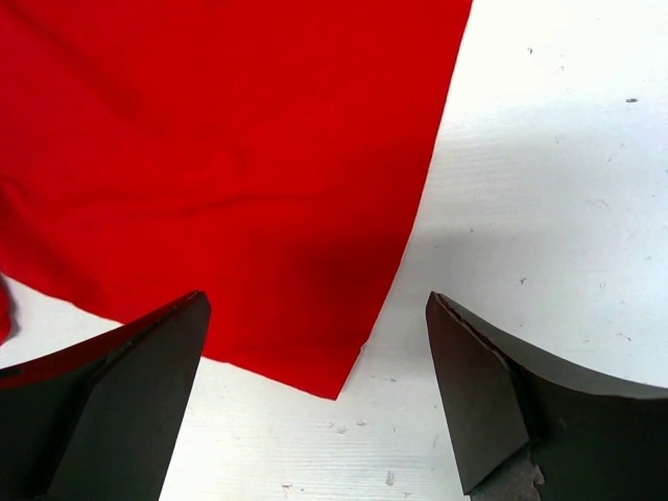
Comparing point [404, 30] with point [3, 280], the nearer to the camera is point [404, 30].
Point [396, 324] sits 24.2 centimeters from the camera.
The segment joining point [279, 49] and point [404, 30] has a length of 6.0 centimeters.
